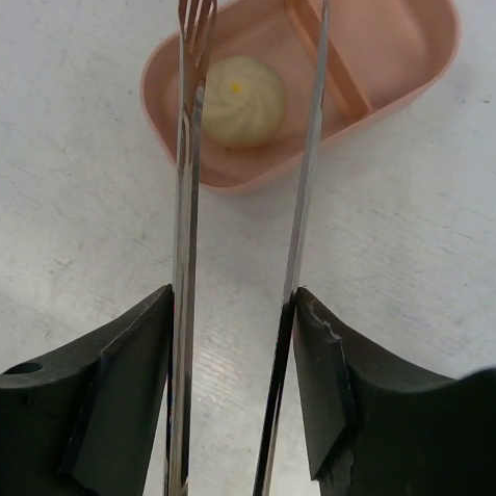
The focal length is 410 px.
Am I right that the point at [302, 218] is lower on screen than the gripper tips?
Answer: No.
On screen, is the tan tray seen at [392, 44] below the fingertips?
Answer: No.
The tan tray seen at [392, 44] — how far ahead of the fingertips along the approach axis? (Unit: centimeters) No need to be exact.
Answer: About 20 cm.
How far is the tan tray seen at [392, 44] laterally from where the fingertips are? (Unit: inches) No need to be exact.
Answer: Right 4 in.
